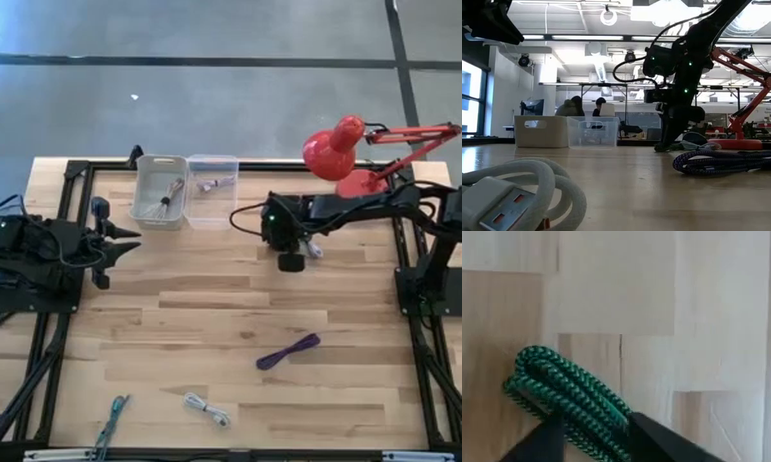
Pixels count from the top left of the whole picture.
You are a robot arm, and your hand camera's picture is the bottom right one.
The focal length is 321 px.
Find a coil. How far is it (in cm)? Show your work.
Position in the image: (543, 375)
Edges: (566, 433), (602, 383)
Apparent size = sqrt((602 - 566)**2 + (433 - 383)**2) = 62 px
Actual size ~ 2.0 cm
Depth = focal length * actual size / apparent size = 321 * 2.0 / 62 = 10.4 cm
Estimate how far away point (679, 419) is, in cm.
12.4
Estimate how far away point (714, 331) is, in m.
0.125
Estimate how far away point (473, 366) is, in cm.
10.7
